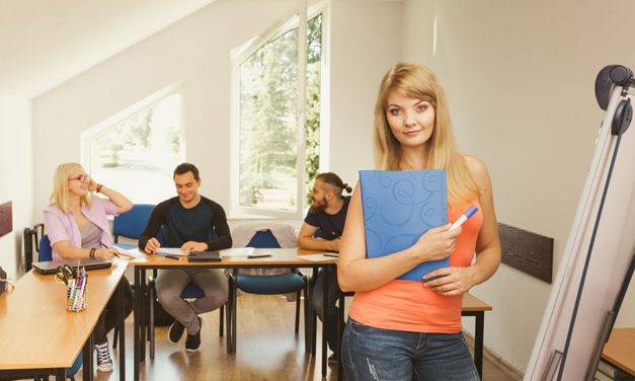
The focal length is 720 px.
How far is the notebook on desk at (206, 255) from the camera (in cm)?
435.2
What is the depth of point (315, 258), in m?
4.453
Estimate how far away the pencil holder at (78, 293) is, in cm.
287.9
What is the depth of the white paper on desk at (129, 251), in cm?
446.5
